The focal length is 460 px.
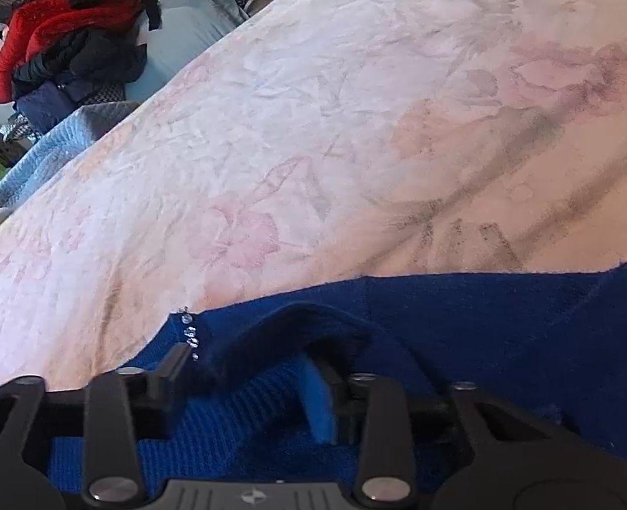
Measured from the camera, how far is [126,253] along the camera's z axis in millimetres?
318

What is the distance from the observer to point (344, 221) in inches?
8.48

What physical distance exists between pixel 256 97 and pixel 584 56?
0.251 m

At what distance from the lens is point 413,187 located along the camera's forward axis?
0.201 metres

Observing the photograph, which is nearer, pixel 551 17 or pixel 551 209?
pixel 551 209

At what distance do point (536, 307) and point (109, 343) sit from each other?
0.237m

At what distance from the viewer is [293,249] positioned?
0.733 feet

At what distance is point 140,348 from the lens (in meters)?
0.242

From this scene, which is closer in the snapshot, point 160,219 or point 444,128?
point 444,128

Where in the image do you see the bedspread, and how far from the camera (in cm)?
[381, 108], 25.1 cm

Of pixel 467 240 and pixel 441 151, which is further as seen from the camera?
pixel 441 151

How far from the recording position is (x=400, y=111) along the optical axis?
239mm

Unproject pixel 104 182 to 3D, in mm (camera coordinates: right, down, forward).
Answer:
(-217, -76, 444)

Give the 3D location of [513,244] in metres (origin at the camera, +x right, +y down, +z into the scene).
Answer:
(0.072, -0.003, 0.156)

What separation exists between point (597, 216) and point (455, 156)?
0.074 meters

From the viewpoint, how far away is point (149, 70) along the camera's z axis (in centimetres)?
159.5

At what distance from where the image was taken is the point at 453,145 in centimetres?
20.1

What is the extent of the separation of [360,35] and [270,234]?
0.600 ft
